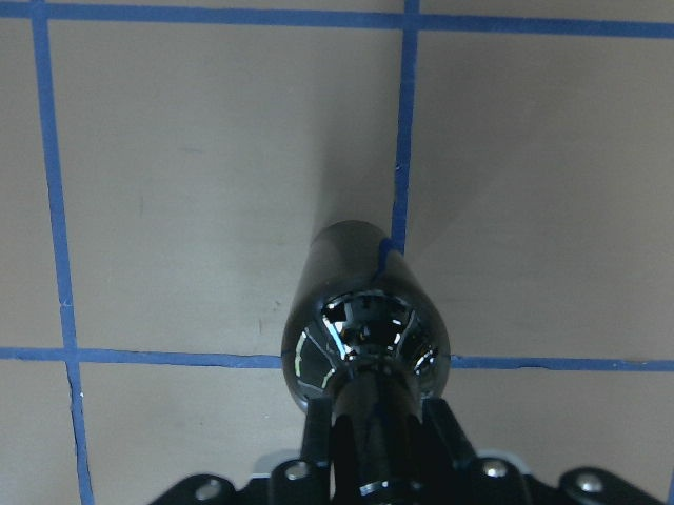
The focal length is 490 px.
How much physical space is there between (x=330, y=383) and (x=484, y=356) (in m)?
0.216

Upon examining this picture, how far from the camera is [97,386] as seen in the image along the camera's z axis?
36.9cm

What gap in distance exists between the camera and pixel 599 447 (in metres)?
0.392

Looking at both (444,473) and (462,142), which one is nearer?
(444,473)

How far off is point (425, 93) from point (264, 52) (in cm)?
10.9

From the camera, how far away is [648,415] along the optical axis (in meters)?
0.386

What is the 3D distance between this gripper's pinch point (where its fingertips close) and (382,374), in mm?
19

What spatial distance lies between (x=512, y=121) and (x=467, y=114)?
3.2 centimetres

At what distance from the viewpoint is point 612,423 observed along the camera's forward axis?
1.269ft

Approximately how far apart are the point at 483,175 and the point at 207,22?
20.9 centimetres

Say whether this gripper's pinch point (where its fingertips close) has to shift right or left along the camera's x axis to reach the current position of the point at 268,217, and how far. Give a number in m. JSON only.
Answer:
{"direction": "left", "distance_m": 0.064}

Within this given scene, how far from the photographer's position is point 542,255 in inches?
13.89

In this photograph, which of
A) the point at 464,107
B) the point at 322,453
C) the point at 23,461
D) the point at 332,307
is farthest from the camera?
the point at 23,461

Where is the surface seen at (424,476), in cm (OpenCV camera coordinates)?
(2.1, 5.7, 12.4)

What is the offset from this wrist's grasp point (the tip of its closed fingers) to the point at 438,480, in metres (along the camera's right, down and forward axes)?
(0.013, 0.001, -0.033)

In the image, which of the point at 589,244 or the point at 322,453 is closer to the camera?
the point at 322,453

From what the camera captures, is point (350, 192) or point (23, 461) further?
point (23, 461)

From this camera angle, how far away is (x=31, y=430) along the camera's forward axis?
376mm

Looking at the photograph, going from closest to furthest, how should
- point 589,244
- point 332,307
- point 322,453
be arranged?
1. point 322,453
2. point 332,307
3. point 589,244

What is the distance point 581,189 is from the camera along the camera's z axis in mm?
342

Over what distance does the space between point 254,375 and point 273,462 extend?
3.05 inches

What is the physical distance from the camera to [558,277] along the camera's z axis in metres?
0.357

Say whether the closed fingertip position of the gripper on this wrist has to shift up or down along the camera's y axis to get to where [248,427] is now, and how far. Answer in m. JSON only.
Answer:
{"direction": "down", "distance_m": 0.079}

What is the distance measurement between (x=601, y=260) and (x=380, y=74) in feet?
0.683

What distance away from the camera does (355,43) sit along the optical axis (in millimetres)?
317

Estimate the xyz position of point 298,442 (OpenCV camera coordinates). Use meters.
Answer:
(-0.034, 0.151, 0.384)

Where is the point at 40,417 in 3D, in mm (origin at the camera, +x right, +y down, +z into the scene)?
(-232, 128, 374)
